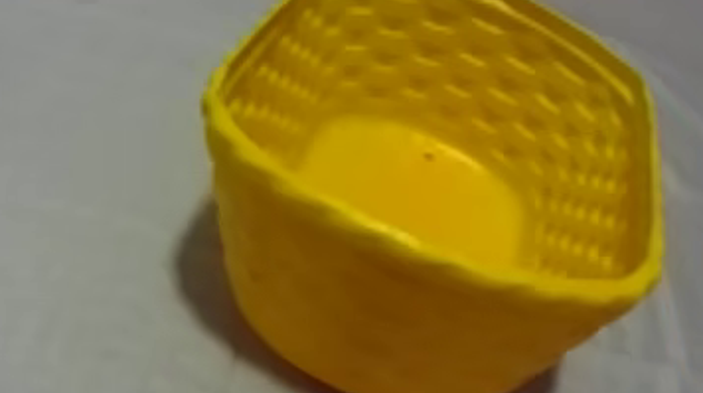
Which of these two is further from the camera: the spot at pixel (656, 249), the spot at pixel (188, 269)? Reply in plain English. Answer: Of the spot at pixel (656, 249) and the spot at pixel (188, 269), the one with the larger depth is the spot at pixel (188, 269).
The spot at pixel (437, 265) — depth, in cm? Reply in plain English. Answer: From the lens, the spot at pixel (437, 265) is about 23.8 centimeters away.
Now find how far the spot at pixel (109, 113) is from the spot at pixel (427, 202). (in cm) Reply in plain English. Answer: A straight line from the spot at pixel (427, 202) to the spot at pixel (109, 113) would be 18.0 centimeters long.
